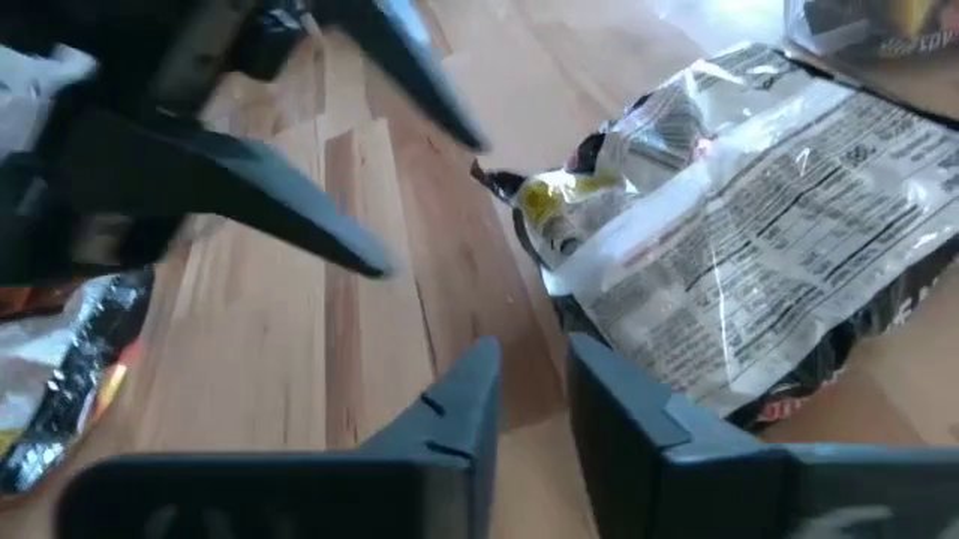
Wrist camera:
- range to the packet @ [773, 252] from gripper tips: 78mm
